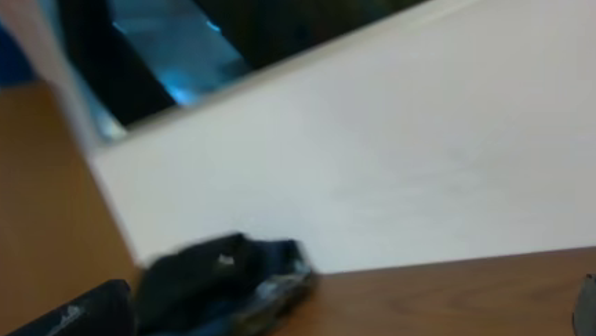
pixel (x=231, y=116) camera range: 80.7 cm
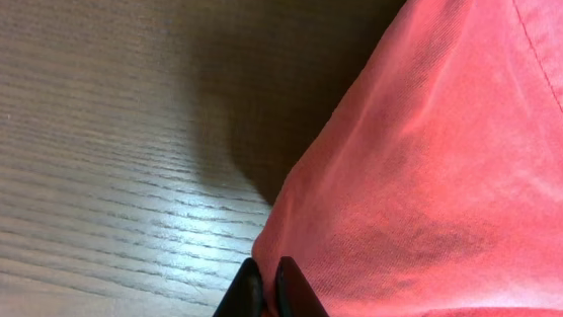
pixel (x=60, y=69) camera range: 13.8 cm
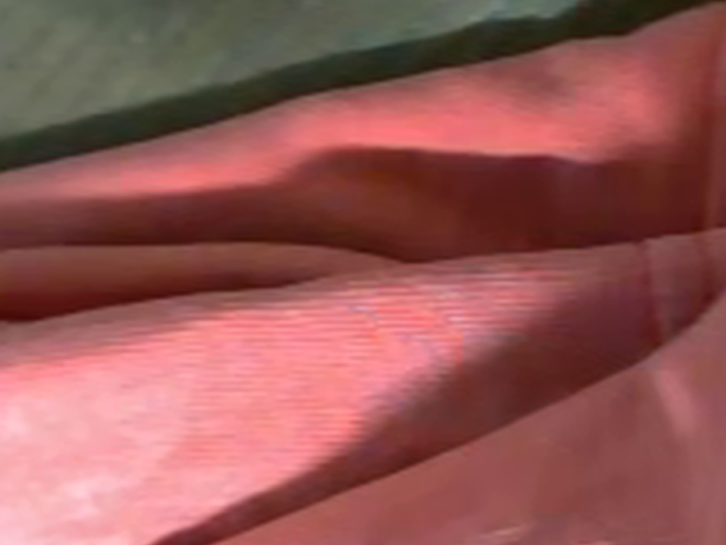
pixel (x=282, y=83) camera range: 14.8 cm
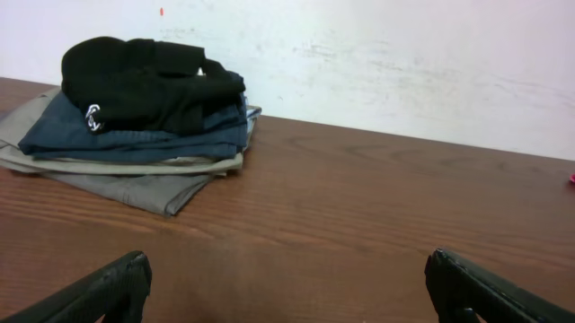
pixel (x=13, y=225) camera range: 28.1 cm
